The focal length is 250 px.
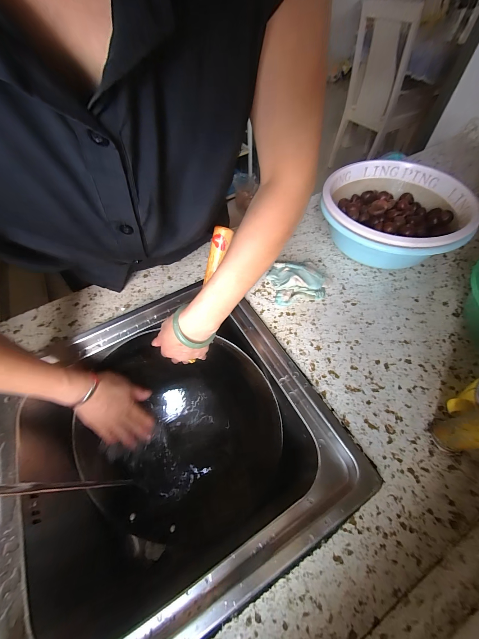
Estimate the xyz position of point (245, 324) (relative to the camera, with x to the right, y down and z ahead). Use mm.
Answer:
(10, 9, 421)

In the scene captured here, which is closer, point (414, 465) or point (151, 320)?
point (414, 465)

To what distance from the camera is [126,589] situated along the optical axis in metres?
0.358

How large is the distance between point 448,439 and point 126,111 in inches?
17.08

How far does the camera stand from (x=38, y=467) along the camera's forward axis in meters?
0.391

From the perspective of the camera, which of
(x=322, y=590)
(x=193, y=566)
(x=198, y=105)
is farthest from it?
(x=193, y=566)

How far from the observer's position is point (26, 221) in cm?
20.3

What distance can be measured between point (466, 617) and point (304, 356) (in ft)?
0.892

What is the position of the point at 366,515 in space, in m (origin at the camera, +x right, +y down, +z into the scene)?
(0.141, 0.216, 0.272)

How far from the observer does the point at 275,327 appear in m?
0.409

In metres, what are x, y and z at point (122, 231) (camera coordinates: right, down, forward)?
(-0.115, -0.087, 0.243)

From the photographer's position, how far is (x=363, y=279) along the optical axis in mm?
457

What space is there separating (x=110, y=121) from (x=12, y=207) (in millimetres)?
101

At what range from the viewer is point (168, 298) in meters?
0.447

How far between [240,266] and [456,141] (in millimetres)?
928

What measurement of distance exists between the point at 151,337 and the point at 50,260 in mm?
185

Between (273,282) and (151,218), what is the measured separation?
256 millimetres

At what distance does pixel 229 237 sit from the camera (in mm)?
369

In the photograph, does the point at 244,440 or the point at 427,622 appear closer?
the point at 427,622

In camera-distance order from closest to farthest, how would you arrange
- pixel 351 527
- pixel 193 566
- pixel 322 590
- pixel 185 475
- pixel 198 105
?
pixel 198 105
pixel 322 590
pixel 351 527
pixel 193 566
pixel 185 475

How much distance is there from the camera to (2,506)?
29.9 centimetres

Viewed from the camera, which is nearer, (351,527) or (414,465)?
(351,527)

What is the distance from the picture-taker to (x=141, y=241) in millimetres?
266
